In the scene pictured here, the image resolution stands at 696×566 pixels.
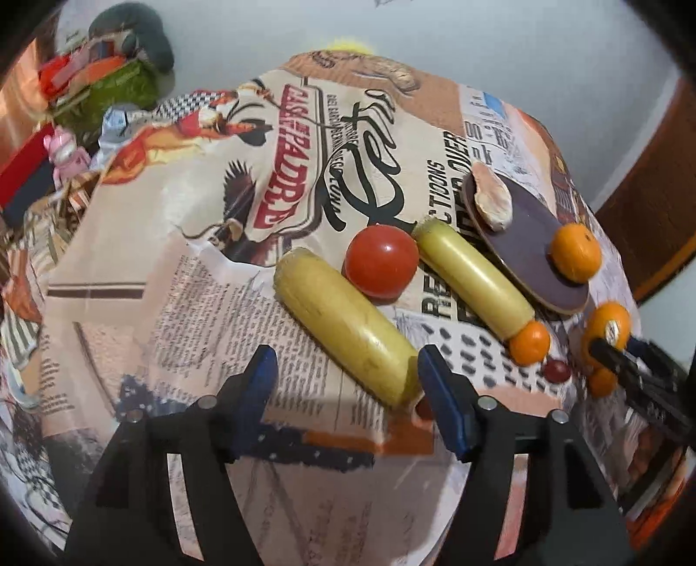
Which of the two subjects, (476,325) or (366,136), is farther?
(366,136)

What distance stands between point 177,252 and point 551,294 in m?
0.324

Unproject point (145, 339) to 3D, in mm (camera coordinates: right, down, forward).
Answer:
(-136, 39, 138)

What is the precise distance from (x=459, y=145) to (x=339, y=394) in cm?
37.3

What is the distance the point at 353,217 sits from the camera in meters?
0.214

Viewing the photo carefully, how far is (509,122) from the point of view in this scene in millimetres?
403

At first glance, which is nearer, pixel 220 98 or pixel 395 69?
pixel 220 98

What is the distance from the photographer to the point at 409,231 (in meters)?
0.218

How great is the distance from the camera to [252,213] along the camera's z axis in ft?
0.643

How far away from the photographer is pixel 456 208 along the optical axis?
0.796ft

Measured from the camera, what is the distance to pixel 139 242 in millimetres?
157

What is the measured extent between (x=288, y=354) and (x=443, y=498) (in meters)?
0.125

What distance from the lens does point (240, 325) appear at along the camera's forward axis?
150 millimetres

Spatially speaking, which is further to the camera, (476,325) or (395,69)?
(395,69)

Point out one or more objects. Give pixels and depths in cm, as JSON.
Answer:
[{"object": "tomato", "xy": [382, 261], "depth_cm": 16.0}]

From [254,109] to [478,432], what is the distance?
0.327 m

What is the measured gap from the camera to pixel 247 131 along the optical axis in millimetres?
215

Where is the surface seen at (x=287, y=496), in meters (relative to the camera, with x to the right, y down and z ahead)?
(-0.033, 0.115, 0.105)
